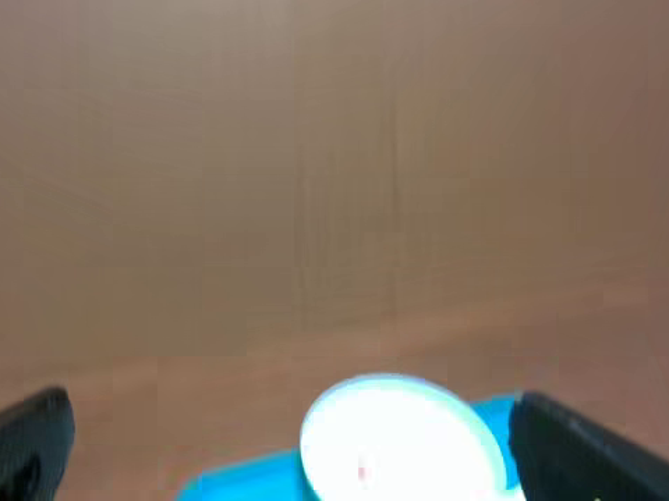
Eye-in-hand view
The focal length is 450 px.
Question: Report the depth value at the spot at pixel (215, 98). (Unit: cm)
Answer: It's roughly 55.8 centimetres from the lens.

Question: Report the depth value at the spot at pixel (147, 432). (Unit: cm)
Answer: It's roughly 51.1 centimetres from the lens.

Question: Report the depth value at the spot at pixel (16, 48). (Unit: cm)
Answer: It's roughly 47.4 centimetres from the lens.

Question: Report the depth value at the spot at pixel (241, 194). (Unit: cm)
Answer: It's roughly 60.3 centimetres from the lens.

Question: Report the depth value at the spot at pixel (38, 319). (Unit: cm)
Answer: It's roughly 56.4 centimetres from the lens.

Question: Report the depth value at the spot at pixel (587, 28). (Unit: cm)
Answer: It's roughly 69.1 centimetres from the lens.

